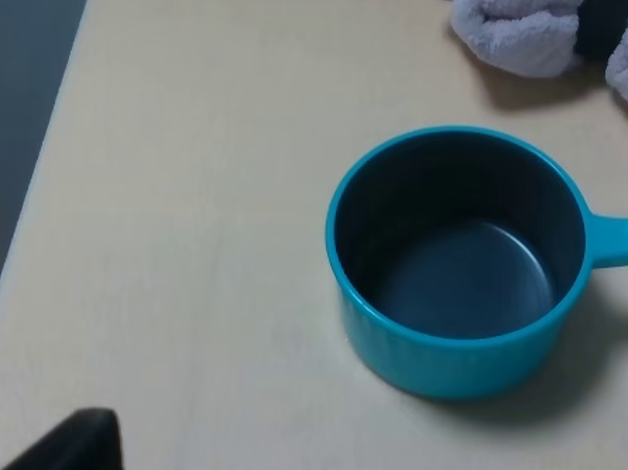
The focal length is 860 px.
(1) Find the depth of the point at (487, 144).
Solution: It's 364 mm away.
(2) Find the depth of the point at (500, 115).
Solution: It's 465 mm away.
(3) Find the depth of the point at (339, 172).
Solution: It's 443 mm away.
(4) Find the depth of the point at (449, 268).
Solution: It's 392 mm away.
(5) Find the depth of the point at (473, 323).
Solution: It's 374 mm away.
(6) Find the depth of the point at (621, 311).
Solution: It's 389 mm away.
